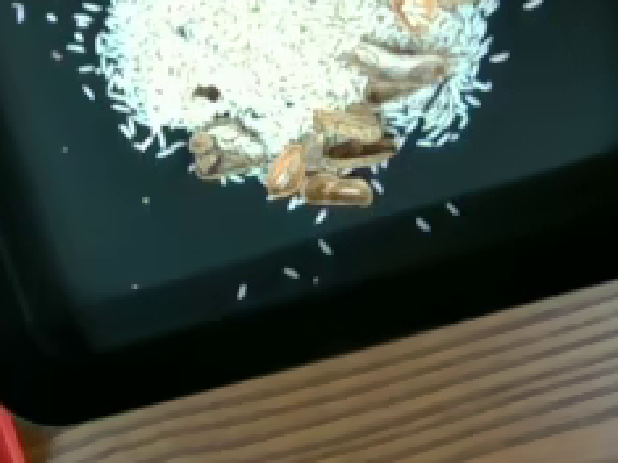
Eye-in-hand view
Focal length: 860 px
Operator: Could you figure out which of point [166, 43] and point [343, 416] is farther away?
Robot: point [343, 416]
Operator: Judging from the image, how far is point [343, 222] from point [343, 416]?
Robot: roughly 77 mm
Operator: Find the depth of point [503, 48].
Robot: roughly 303 mm
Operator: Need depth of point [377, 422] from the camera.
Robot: roughly 338 mm
